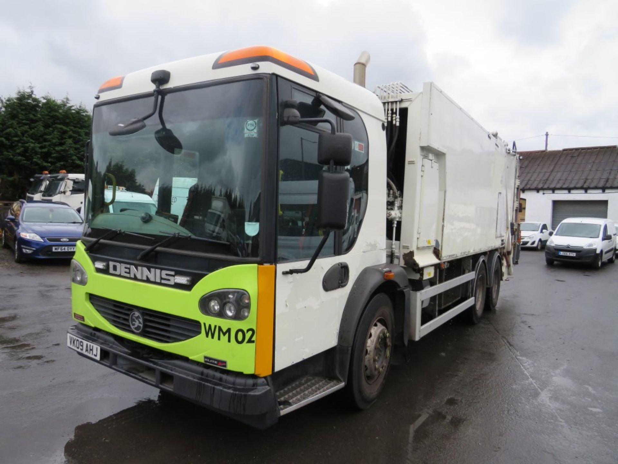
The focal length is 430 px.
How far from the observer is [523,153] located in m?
34.0

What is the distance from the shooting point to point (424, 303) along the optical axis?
4660mm

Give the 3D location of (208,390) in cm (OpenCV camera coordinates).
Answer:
(-61, 96, 262)

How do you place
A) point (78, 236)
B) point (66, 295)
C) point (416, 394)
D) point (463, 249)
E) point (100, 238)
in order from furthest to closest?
point (78, 236) > point (66, 295) > point (463, 249) > point (416, 394) > point (100, 238)

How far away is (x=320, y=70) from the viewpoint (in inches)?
125

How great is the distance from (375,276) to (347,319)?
48 centimetres

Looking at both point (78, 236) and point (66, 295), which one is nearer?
point (66, 295)

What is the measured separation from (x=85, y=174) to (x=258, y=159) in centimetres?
190

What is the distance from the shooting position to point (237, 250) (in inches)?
104

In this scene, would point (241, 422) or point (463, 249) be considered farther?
point (463, 249)

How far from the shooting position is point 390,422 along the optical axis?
3605mm

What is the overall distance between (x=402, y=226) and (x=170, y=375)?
2.55 m

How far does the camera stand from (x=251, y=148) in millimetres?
2648

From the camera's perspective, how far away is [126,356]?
303cm

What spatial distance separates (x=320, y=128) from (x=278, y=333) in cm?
145

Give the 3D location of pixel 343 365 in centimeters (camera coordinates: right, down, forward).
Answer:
(26, 102, 329)

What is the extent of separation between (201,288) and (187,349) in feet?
1.42

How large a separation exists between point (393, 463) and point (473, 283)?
4046 mm

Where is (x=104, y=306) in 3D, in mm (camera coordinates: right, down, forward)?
(-1571, 575, 3316)

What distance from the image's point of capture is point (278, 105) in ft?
8.73

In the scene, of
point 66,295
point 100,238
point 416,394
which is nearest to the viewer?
point 100,238

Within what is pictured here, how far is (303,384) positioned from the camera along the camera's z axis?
3.06 m

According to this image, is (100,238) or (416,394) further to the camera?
(416,394)
